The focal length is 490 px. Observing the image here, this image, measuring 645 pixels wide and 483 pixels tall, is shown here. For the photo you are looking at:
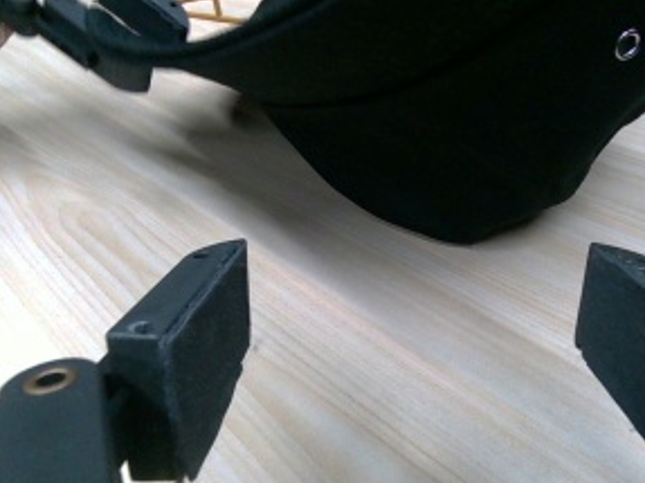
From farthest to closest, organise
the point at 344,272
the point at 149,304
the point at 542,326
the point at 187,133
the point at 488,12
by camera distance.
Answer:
the point at 187,133, the point at 344,272, the point at 542,326, the point at 488,12, the point at 149,304

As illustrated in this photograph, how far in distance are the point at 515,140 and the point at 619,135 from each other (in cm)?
12.9

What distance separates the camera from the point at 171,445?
70mm

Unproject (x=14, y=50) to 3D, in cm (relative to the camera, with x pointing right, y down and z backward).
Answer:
(-24.3, -15.2, -40.6)

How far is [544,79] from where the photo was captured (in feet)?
0.464

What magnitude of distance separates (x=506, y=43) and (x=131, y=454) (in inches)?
5.27

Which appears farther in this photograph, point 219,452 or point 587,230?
point 587,230

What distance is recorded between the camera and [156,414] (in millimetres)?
69

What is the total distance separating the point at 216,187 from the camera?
0.789ft

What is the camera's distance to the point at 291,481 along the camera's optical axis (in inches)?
5.27

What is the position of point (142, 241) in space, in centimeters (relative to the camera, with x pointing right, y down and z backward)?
(-7.6, 0.0, -21.6)

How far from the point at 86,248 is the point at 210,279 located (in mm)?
155

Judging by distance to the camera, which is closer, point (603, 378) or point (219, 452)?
point (603, 378)

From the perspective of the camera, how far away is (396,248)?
198 millimetres

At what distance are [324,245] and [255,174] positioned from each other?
0.066 m

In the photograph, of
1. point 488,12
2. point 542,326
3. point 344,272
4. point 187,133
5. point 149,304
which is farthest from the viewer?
point 187,133

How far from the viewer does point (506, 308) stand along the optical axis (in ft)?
0.554

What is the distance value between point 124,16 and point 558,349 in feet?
0.722

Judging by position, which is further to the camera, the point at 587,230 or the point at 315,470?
the point at 587,230

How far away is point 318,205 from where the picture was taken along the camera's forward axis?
0.733 ft

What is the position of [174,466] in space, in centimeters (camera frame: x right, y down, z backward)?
(-2.1, 3.2, -7.2)

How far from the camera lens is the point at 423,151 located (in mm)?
174

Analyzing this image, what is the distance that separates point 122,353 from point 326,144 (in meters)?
0.146
